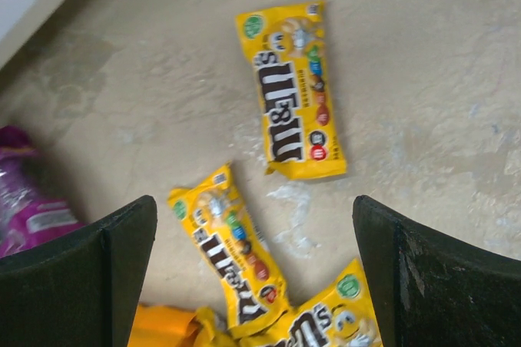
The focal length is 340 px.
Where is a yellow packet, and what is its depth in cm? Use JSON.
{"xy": [280, 30], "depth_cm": 22.7}
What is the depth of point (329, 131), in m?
0.23
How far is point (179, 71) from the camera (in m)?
0.28
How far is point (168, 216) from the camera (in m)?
0.29
